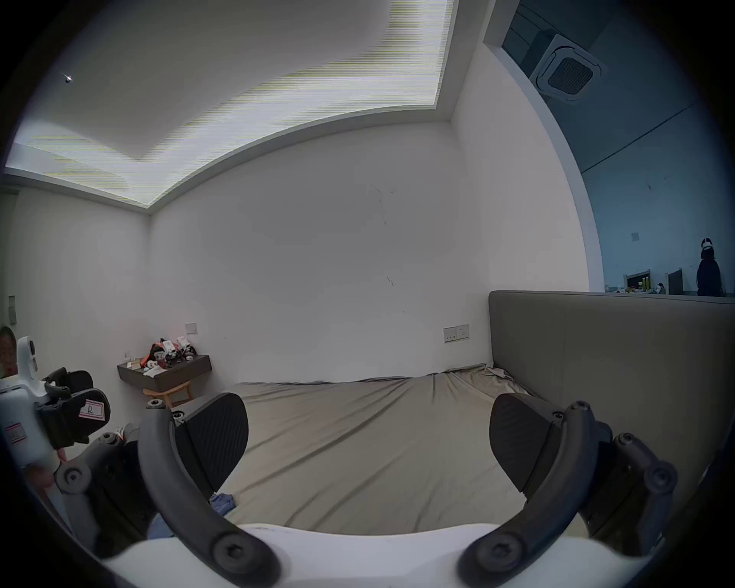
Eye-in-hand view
point (303,384) depth from viewpoint (feet): 4.7
measured depth of point (336,187) (feet): 4.6
estimated 3D distance, point (469,464) to point (408,249) (feet): 3.9
point (373,263) range from camera (feet): 4.6
